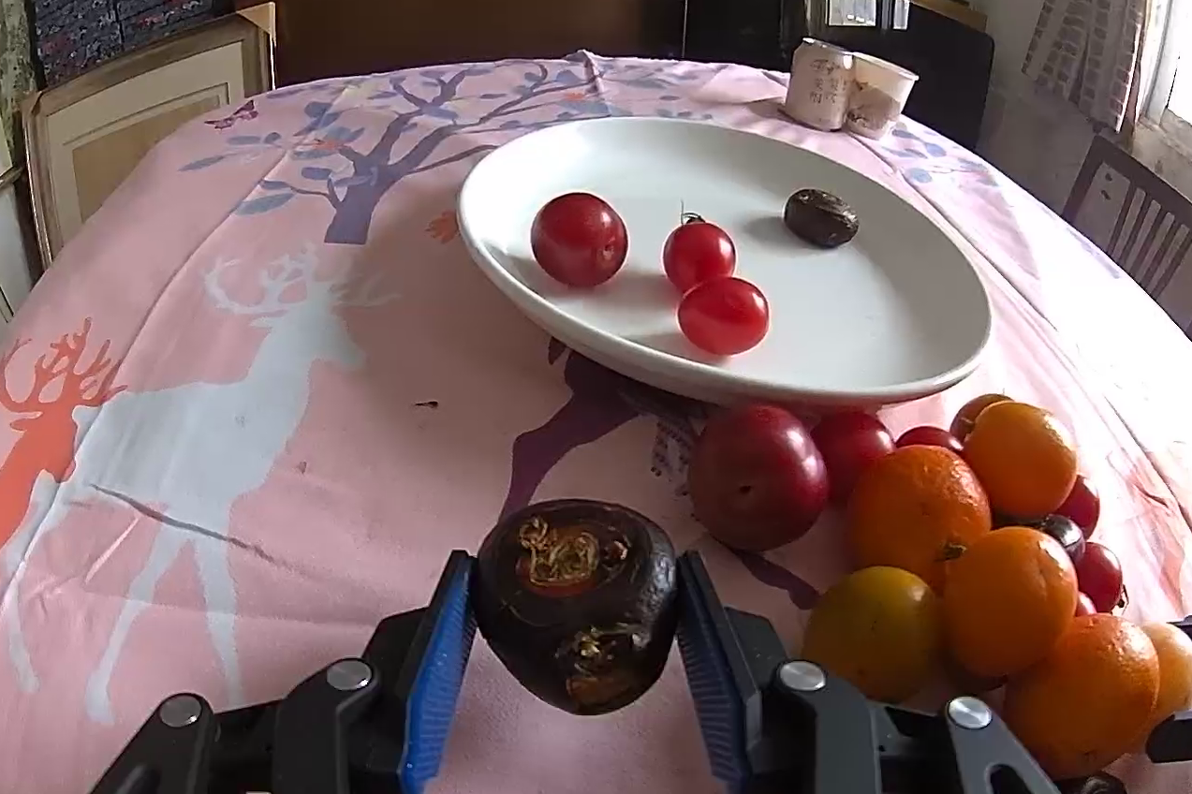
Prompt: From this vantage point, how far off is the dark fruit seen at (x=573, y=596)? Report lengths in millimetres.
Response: 101 mm

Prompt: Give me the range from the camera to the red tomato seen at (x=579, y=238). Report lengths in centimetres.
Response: 21.4 cm

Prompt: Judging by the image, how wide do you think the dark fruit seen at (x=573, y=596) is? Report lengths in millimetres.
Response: 38 mm

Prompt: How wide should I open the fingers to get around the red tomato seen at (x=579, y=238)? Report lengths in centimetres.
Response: 3.9 cm

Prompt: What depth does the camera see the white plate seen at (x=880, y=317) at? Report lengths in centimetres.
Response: 24.3 cm

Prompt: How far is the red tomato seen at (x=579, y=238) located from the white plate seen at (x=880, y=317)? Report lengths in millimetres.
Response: 148 mm

